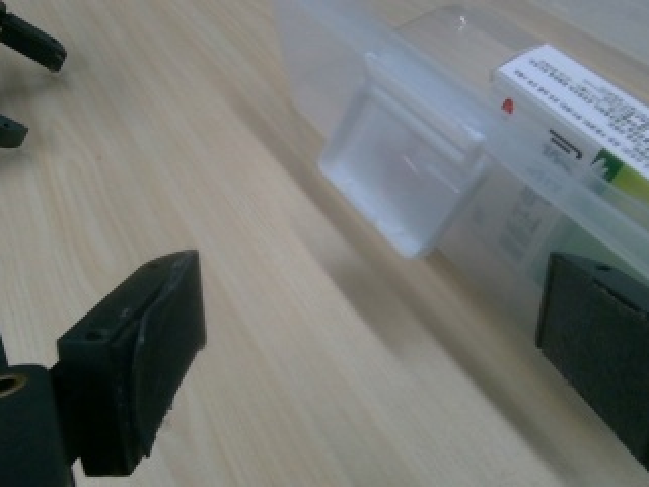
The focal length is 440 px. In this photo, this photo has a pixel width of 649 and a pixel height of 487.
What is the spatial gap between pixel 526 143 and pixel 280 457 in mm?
157

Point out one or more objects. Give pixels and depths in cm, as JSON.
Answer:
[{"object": "carton", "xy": [631, 130], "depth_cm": 14.3}]

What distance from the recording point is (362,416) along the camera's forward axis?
0.195 meters

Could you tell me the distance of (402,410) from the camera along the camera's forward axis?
19.5cm

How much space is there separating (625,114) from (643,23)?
0.838ft

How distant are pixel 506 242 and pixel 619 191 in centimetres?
5.3

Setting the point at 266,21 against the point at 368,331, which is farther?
the point at 266,21

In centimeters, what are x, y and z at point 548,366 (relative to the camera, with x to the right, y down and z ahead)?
(10.3, 5.6, 20.0)

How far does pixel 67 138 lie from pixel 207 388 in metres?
0.212

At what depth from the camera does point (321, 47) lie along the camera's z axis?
220mm

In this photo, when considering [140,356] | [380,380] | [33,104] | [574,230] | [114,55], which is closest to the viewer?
[140,356]

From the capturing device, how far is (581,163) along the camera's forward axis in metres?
0.152

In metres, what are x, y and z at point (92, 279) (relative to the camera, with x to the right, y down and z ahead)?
(-0.128, 0.020, 0.244)

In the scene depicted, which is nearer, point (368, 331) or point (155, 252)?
point (368, 331)

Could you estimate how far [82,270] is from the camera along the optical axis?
0.811ft

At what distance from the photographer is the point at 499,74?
16.6cm

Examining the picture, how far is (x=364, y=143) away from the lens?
0.191m

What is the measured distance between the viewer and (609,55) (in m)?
0.308
